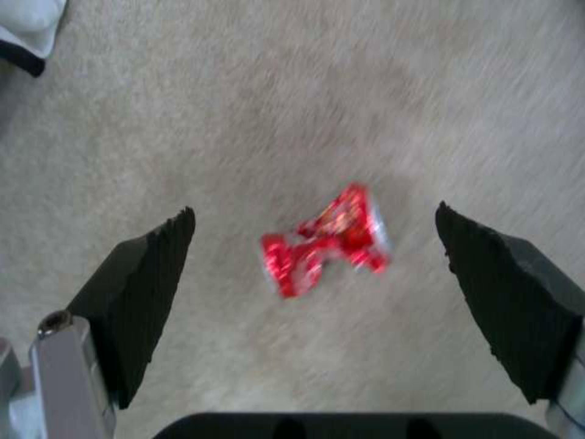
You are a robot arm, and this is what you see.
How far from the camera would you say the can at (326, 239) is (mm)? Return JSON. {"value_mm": 273}
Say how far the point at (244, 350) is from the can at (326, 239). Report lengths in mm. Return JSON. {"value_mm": 133}
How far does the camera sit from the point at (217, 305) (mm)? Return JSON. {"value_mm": 334}
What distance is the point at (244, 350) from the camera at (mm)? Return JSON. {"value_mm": 320}
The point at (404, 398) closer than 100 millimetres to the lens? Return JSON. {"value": false}
